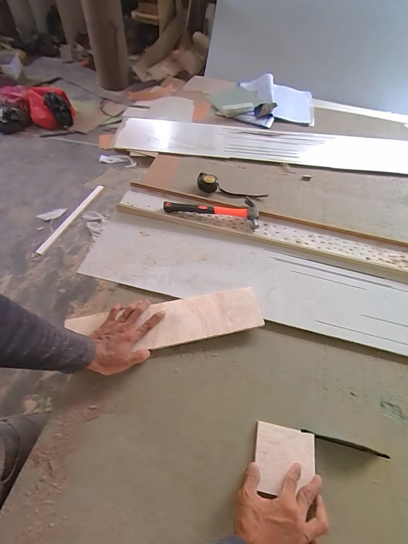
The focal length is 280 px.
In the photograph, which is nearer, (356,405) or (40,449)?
(40,449)

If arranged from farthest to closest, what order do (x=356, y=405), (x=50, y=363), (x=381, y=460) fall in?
(x=356, y=405)
(x=381, y=460)
(x=50, y=363)

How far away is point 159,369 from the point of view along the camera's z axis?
21.81 inches

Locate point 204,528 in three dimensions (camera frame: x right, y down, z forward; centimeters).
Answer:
(0.1, 39.1, 42.3)

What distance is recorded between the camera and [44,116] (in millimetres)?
2208

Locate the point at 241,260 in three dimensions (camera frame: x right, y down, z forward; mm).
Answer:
(95, -28, 699)

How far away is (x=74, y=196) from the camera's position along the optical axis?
1.840m

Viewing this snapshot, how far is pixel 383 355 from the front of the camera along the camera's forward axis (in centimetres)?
59.0

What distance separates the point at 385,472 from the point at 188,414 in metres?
0.351

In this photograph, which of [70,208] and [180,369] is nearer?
[180,369]

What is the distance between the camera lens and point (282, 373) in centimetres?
55.9

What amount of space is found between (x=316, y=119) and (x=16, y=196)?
1.856 metres

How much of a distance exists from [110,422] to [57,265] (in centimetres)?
131.9

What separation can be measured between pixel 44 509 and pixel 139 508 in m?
0.141

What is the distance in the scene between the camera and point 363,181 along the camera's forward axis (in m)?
0.912

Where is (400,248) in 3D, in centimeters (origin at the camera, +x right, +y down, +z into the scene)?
(52.2, -6.3, 73.6)

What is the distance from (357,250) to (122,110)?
7.989 ft

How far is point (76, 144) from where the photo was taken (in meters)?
2.262

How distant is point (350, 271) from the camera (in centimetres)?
69.6

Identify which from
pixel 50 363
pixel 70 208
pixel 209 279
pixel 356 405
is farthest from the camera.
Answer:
pixel 70 208

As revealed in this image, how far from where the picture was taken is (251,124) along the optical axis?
42.15 inches

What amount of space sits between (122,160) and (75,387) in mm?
1951

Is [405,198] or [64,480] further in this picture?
[405,198]
